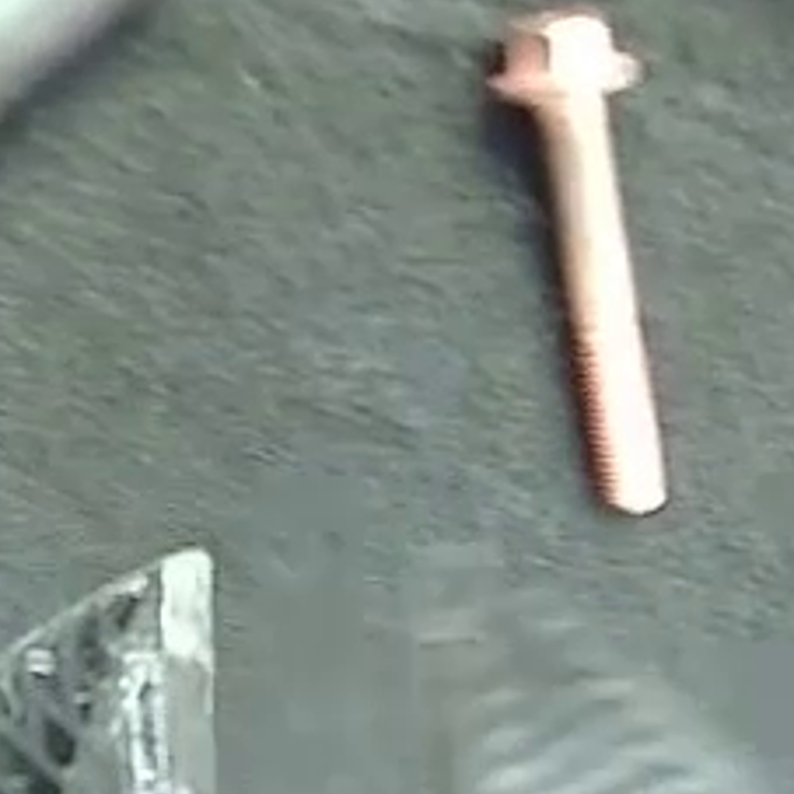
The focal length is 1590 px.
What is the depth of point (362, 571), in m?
0.226
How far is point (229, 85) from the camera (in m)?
0.204
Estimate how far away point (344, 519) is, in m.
0.223
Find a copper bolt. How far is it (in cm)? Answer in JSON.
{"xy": [561, 61], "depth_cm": 20.8}
